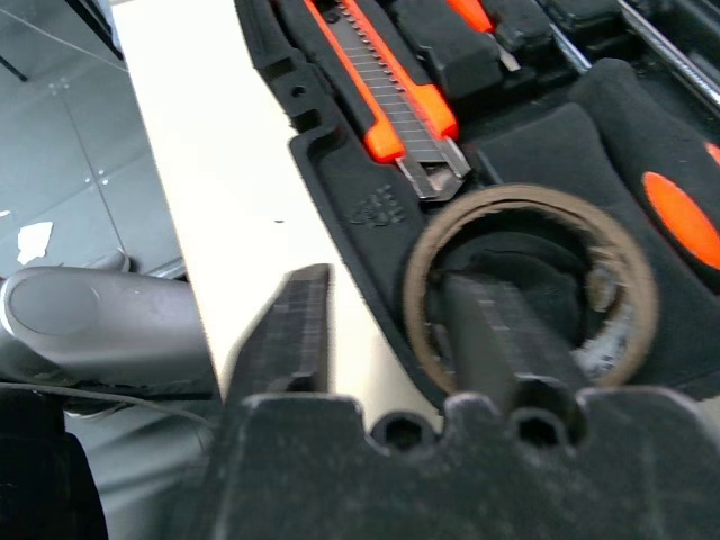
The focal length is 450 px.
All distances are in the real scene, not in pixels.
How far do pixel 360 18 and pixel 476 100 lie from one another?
5.3 centimetres

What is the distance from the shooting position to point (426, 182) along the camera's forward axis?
13.2 centimetres

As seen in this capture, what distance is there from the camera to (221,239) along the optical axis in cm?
15.7

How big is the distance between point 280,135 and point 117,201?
126.7cm

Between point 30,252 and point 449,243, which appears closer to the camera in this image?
point 449,243

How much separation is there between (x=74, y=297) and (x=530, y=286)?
31.1 cm

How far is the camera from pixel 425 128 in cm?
14.1

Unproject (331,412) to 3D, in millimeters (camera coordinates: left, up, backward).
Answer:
(3, -20, -62)

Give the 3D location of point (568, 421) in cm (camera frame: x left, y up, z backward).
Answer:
(-3.2, -2.3, -6.8)

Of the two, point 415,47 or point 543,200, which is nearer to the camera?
point 543,200

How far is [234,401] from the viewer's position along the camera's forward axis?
7.0 cm

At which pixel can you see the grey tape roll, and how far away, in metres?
(528,286), 0.117 metres

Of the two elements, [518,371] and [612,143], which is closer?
[518,371]

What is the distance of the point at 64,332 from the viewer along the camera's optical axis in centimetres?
30.2

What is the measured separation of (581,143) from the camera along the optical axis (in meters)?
0.127

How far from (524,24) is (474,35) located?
0.017 meters

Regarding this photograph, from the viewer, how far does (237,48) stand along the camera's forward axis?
0.199 meters

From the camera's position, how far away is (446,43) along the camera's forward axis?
0.150 m
